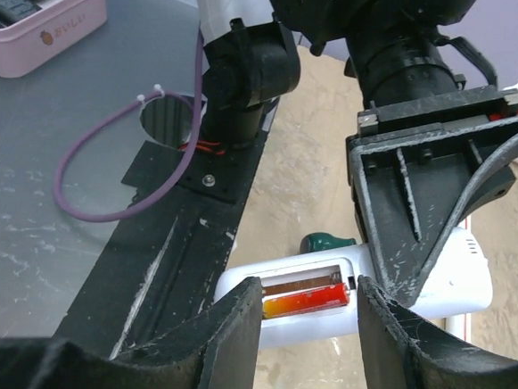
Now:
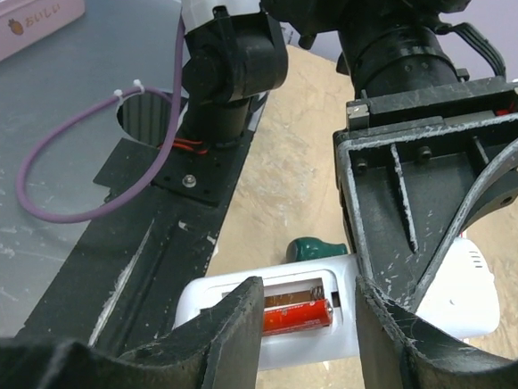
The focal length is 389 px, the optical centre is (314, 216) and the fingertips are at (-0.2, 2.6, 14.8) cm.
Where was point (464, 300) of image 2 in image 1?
[461, 281]
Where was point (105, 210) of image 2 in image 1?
[135, 209]
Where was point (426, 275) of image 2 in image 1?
[429, 260]
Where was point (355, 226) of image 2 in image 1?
[367, 219]
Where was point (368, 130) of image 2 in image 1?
[377, 136]
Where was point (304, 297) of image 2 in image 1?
[324, 281]
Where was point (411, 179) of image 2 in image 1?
[415, 178]
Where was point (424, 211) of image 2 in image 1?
[427, 206]
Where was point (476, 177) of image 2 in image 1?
[471, 175]
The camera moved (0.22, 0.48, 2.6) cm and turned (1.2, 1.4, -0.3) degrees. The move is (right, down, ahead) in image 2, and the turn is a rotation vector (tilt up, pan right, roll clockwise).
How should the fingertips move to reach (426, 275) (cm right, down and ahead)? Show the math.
Same point in image 1: (429, 260)
Lens distortion: small
Without the rotation = (429, 260) rotated by (-1.2, -1.4, 0.3) degrees = (419, 269)
Parallax in x = 419 - 426 = -7 px, too small to triangulate
Depth ~ 15.6 cm
Right of the camera = (x - centre x) * depth / focal length = (426 - 314) * 15.6 / 389 = 4.5 cm
Down from the camera = (y - centre y) * depth / focal length = (275 - 216) * 15.6 / 389 = 2.4 cm
From the fingertips = (right, down, depth) - fingertips = (4.5, 2.4, 15.6) - (-0.2, 2.6, 14.8) = (4.7, -0.2, 0.8) cm
Would the fingertips close on that exact spot? maybe
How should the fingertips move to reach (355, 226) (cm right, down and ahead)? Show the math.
Same point in image 1: (367, 219)
Lens distortion: small
Without the rotation = (367, 219) rotated by (-1.2, -1.4, 0.3) degrees = (357, 227)
Parallax in x = 357 - 355 = 2 px, too small to triangulate
Depth ~ 16.3 cm
Right of the camera = (x - centre x) * depth / focal length = (355 - 314) * 16.3 / 389 = 1.7 cm
Down from the camera = (y - centre y) * depth / focal length = (226 - 216) * 16.3 / 389 = 0.4 cm
From the fingertips = (right, down, depth) - fingertips = (1.7, 0.4, 16.3) - (-0.2, 2.6, 14.8) = (1.9, -2.2, 1.5) cm
Would the fingertips close on that exact spot? no
